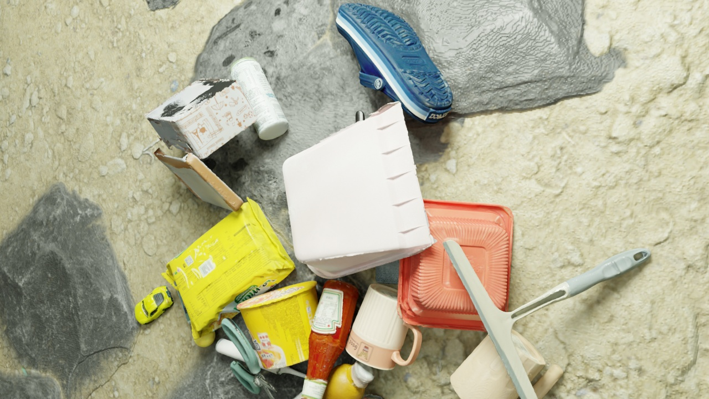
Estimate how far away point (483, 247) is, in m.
0.673
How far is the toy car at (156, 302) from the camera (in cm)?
102.9
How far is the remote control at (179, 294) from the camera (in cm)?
99.5
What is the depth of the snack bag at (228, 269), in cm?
91.9
